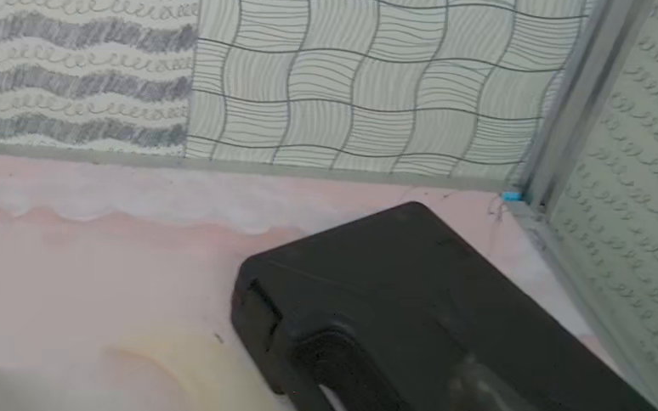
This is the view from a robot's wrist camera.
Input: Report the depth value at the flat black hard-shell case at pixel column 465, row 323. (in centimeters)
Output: approximately 45.2 cm
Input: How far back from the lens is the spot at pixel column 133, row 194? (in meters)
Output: approximately 0.550 m
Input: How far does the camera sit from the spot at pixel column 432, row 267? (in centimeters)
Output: approximately 48.4 cm
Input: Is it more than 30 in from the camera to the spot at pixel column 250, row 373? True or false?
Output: false
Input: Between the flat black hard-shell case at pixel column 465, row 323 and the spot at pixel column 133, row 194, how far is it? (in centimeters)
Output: approximately 30.2 cm
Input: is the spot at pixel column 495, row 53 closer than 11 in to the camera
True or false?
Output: false
